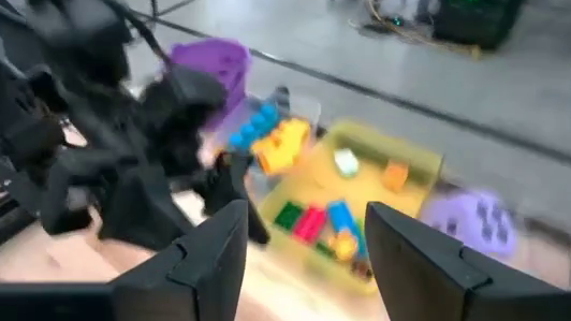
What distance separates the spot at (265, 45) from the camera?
2780 mm

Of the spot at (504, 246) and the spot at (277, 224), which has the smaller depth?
the spot at (504, 246)

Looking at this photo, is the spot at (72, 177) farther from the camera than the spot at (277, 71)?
no

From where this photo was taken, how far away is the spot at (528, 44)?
2669 mm

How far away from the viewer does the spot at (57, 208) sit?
196 mm

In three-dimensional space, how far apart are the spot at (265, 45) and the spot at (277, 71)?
414 mm

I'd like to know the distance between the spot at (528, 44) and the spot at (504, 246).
2914 mm

